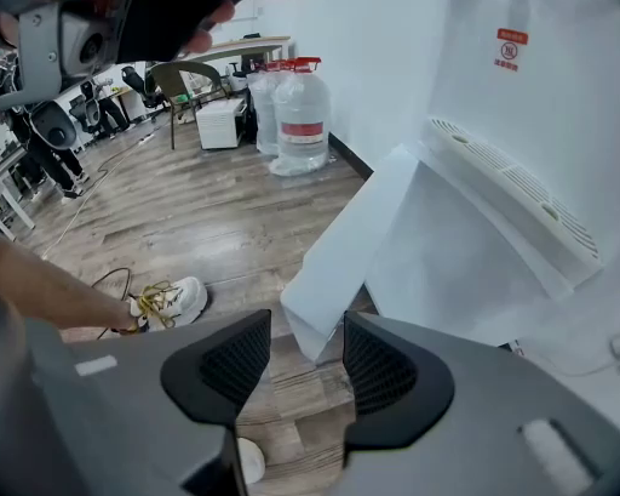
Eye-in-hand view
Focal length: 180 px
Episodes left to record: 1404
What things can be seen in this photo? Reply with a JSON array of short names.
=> ["gripper jaws", "sneaker", "person's leg", "large clear plastic jugs", "chair", "white panel", "slotted white tray", "red and white sticker", "floor", "wall"]
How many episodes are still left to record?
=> 1404 episodes
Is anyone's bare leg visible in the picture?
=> Yes, on the left.
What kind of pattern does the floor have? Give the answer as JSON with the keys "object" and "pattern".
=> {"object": "floor", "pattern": "wood-grain planks"}
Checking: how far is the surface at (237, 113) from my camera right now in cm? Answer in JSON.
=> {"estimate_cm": 91.3}
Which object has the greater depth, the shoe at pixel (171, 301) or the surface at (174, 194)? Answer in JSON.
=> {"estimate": "surface at (174, 194)"}
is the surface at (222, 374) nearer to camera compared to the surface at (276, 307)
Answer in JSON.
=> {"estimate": true}
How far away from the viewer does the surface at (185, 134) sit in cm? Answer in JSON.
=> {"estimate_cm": 132.9}
